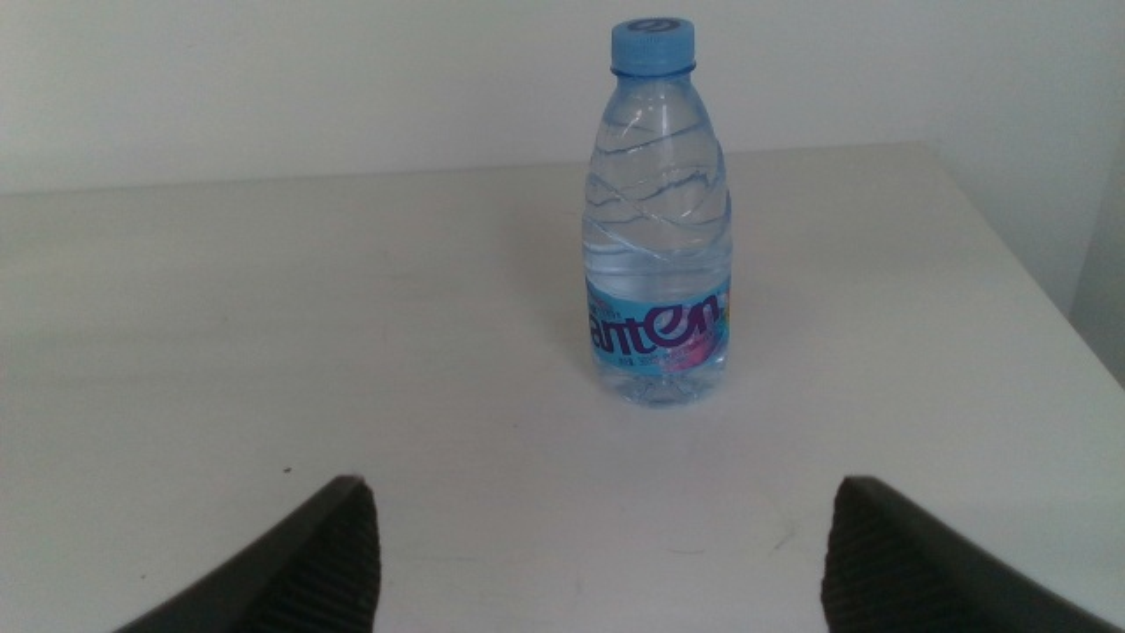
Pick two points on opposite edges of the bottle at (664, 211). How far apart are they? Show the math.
Physical size ≈ 5.9 cm
Opposite edges: (584, 211), (730, 211)
Apparent size = 730 − 584 = 146 px
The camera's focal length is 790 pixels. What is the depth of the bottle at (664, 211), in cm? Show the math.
Depth = focal length × physical size ÷ apparent size = 790 × 5.9 ÷ 146 = 31.9 cm
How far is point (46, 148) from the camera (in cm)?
65.6
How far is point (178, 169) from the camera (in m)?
0.659
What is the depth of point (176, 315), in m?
0.479
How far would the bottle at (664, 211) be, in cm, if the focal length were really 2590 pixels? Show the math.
Depth = focal length × physical size ÷ apparent size = 2590 × 5.9 ÷ 146 = 104.7 cm
